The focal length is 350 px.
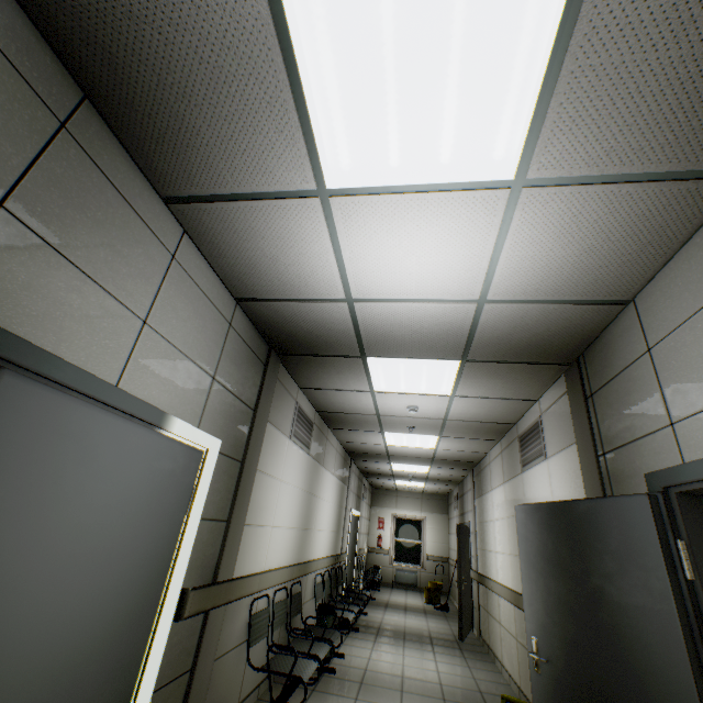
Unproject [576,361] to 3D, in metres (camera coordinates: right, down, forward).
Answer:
(2.05, 0.10, 3.21)

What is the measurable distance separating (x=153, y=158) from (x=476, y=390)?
3.71 metres

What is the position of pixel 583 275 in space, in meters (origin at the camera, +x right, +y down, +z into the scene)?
(1.50, -0.49, 2.26)

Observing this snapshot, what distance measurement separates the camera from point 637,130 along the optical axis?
58.1 inches

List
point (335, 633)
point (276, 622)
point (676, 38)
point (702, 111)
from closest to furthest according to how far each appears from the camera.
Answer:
point (676, 38), point (702, 111), point (276, 622), point (335, 633)

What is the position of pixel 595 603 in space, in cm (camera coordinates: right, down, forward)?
(160, 165, 229)

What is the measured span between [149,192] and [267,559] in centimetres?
372

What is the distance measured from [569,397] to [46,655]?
154 inches

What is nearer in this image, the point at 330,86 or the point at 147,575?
the point at 330,86

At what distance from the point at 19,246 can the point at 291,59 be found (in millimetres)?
1295

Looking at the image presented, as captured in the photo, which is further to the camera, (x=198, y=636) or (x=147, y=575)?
(x=198, y=636)

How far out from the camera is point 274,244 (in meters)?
2.33

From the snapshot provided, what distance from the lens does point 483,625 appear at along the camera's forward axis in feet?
22.2

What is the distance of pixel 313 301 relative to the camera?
2.89 meters

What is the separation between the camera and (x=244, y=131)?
1666mm

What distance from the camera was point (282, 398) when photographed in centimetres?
418

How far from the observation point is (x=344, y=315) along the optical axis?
3.01m

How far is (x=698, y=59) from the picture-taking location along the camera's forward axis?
125cm

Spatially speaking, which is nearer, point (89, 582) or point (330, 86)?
point (330, 86)

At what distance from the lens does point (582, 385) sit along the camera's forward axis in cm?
310

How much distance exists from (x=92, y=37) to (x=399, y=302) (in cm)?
214

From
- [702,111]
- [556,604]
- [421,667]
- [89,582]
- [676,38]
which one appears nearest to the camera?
[676,38]

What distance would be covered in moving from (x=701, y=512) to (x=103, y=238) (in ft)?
11.4
